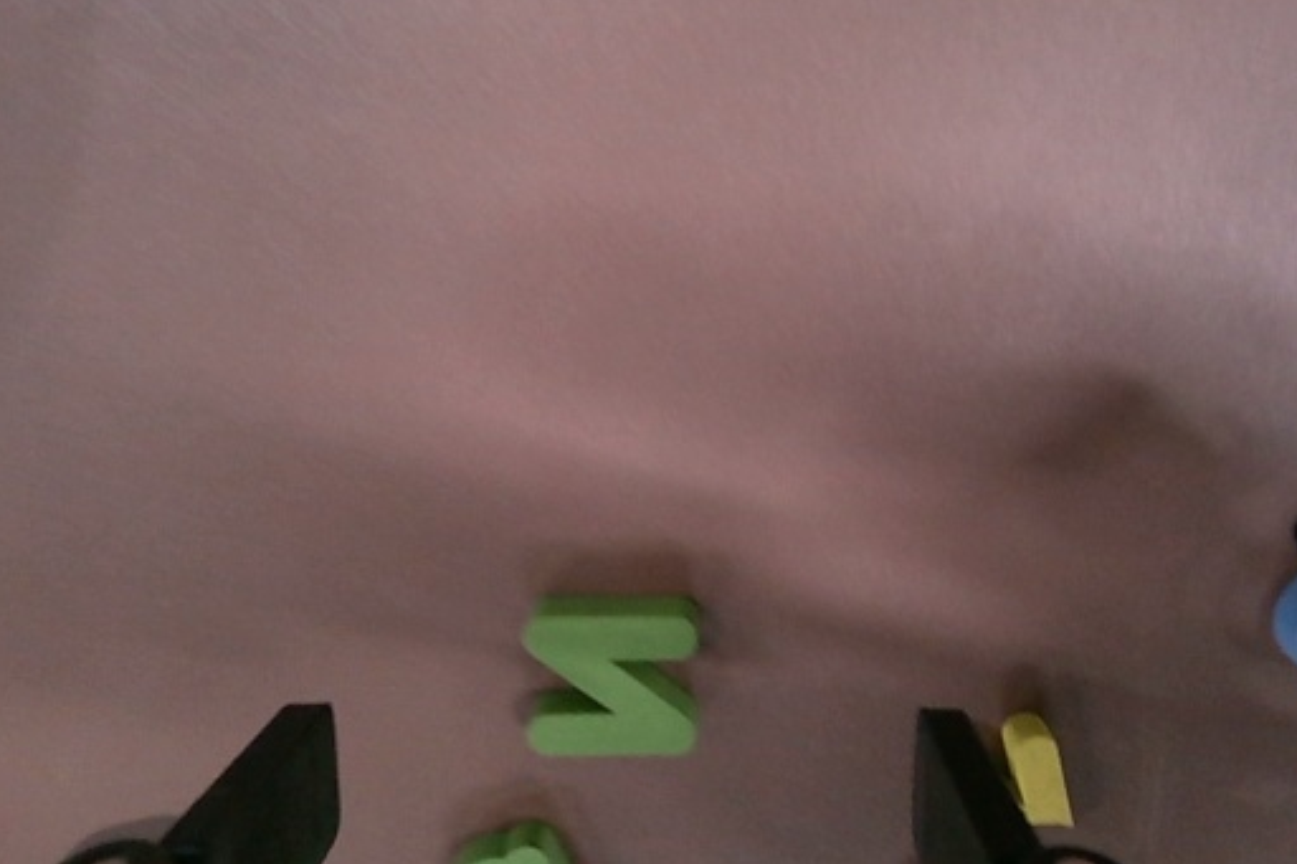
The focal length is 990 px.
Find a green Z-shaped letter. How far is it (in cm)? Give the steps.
Position in the image: (624, 710)
Edges: (611, 596), (611, 756)
Size in pixels = 756 - 596 = 160 px
Actual size ≈ 3.2 cm
Depth = focal length × actual size / size in pixels = 990 × 3.2 / 160 = 19.8 cm
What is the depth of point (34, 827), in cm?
19.6
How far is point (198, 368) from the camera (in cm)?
17.1
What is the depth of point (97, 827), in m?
0.196
